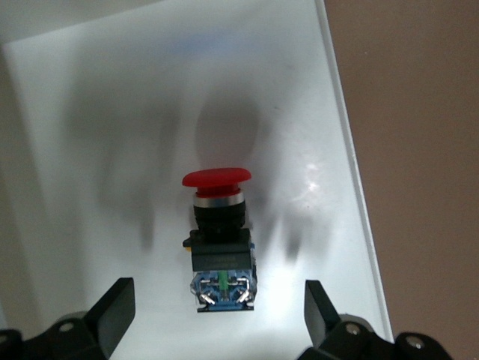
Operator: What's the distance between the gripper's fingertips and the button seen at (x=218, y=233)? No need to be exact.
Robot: Around 3 centimeters, I'd say.
